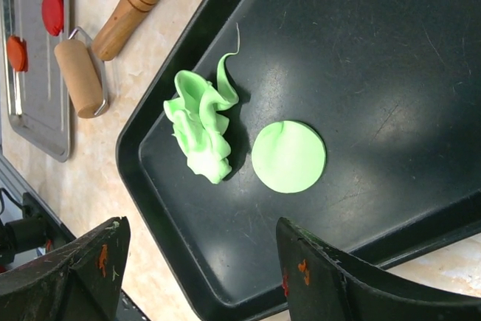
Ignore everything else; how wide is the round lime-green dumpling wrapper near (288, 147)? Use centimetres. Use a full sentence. The width across the round lime-green dumpling wrapper near (288, 147) works out to 6 centimetres.
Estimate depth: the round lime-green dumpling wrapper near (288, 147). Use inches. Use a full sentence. From where the picture was taken, the round lime-green dumpling wrapper near (288, 147) is about 10 inches away.
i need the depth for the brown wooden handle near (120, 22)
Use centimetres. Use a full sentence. Measured from the camera, the brown wooden handle near (120, 22) is 33 centimetres away.
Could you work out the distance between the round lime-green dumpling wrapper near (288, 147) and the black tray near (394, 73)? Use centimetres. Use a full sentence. Measured point to point, the round lime-green dumpling wrapper near (288, 147) and the black tray near (394, 73) are 9 centimetres apart.
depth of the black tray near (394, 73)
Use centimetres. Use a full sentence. From the lens, the black tray near (394, 73) is about 20 centimetres away.
